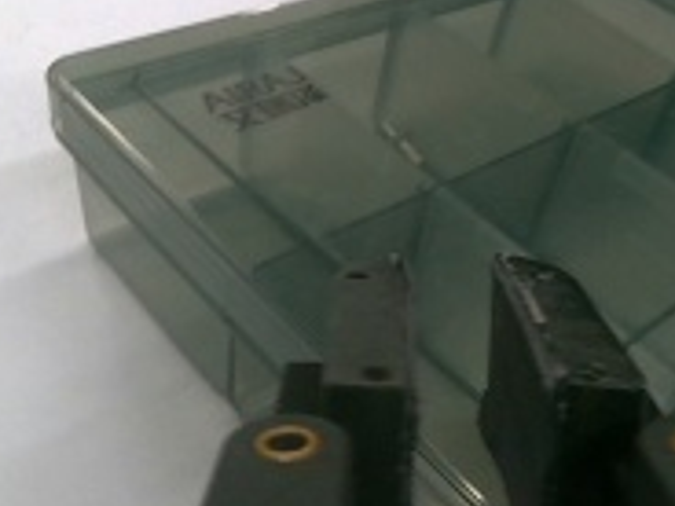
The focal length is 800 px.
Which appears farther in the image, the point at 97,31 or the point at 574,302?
the point at 97,31

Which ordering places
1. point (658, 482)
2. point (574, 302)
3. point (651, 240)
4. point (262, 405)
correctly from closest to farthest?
point (658, 482) → point (574, 302) → point (262, 405) → point (651, 240)

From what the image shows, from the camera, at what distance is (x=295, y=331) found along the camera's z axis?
0.388 ft

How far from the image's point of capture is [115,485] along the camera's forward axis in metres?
0.151

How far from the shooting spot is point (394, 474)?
0.079m

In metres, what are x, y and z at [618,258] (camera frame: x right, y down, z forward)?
(0.067, 0.001, 0.188)

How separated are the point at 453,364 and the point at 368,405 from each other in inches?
2.93

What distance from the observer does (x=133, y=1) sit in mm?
289

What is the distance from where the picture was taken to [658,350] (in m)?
0.126

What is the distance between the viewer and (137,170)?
0.156m

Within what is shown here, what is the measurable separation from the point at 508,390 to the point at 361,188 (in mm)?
81

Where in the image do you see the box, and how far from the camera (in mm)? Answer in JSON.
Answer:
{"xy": [544, 148], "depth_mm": 186}

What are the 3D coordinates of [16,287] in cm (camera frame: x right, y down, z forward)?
(-7.3, 0.8, 18.5)

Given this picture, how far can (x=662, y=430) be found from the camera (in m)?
0.073

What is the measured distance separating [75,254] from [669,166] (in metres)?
0.161

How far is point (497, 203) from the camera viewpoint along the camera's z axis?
0.185m

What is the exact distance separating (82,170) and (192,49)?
3.8 cm

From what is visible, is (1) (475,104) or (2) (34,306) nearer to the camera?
(2) (34,306)
